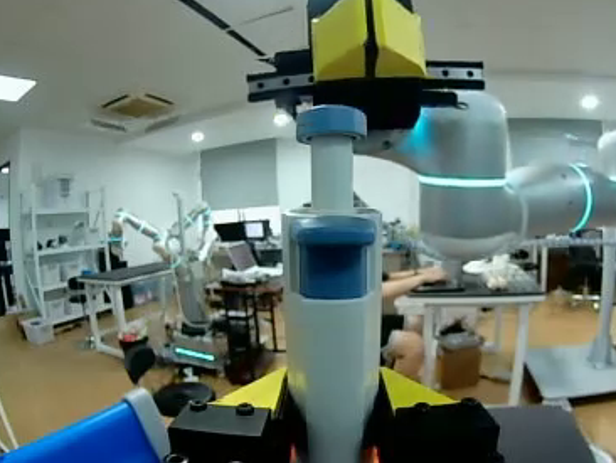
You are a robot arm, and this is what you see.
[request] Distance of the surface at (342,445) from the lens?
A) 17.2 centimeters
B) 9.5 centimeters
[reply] B) 9.5 centimeters
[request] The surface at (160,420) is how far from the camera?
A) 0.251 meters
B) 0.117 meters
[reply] A) 0.251 meters
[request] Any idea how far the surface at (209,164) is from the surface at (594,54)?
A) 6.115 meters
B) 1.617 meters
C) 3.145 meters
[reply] A) 6.115 meters
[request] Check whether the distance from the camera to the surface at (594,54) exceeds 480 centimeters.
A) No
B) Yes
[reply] A) No
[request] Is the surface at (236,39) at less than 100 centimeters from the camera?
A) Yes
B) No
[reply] B) No
